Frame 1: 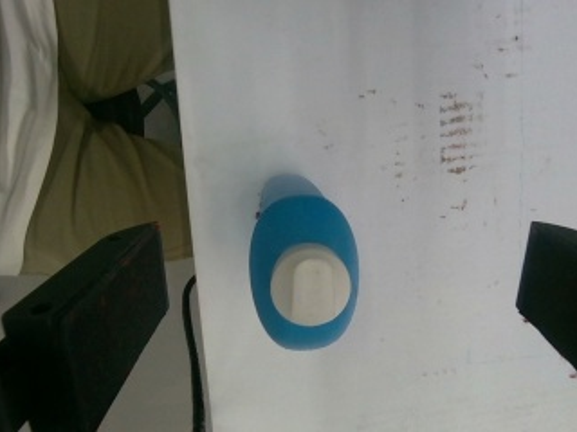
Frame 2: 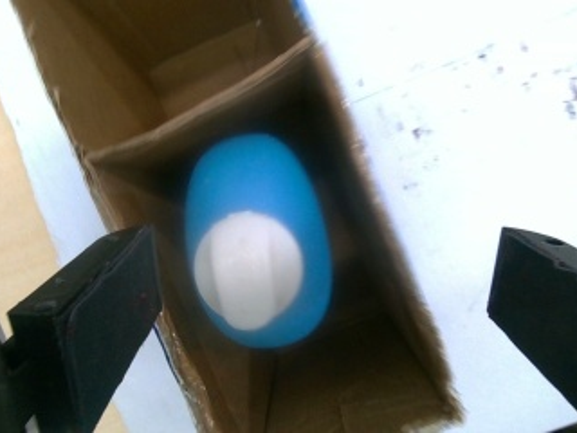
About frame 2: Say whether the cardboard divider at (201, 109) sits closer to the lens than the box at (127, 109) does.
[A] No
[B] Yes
[B] Yes
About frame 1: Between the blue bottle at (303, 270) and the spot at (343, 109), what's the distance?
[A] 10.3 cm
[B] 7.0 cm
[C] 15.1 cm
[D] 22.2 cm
[D] 22.2 cm
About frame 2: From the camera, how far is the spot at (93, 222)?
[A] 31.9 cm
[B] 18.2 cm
[A] 31.9 cm
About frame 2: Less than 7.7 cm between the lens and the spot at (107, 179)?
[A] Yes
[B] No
[B] No
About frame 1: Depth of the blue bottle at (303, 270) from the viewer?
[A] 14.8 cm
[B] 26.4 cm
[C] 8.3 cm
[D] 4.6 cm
[A] 14.8 cm
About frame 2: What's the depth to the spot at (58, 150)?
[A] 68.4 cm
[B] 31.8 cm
[B] 31.8 cm
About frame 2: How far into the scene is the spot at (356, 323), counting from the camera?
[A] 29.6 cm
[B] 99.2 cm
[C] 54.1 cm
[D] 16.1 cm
[A] 29.6 cm
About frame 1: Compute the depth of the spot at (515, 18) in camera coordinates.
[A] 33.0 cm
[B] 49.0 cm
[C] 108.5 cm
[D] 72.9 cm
[A] 33.0 cm
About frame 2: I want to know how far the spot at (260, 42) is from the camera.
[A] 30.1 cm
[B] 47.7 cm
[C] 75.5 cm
[A] 30.1 cm
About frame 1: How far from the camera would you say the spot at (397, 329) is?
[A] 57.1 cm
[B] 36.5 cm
[B] 36.5 cm
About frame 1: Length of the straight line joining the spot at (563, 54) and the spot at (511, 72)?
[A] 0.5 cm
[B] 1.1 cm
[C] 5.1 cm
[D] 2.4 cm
[C] 5.1 cm
